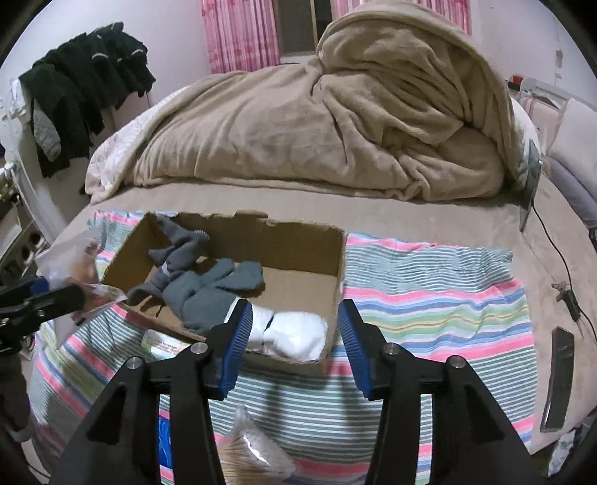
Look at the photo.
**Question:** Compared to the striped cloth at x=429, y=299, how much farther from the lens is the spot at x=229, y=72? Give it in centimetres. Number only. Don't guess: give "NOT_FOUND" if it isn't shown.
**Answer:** 36.4

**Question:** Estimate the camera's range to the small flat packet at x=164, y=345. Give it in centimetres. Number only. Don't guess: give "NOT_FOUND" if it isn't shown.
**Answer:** 15.9

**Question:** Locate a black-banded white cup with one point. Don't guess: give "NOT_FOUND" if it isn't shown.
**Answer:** NOT_FOUND

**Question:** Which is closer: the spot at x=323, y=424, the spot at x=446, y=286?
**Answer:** spot at x=323, y=424

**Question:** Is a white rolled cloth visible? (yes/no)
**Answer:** Yes

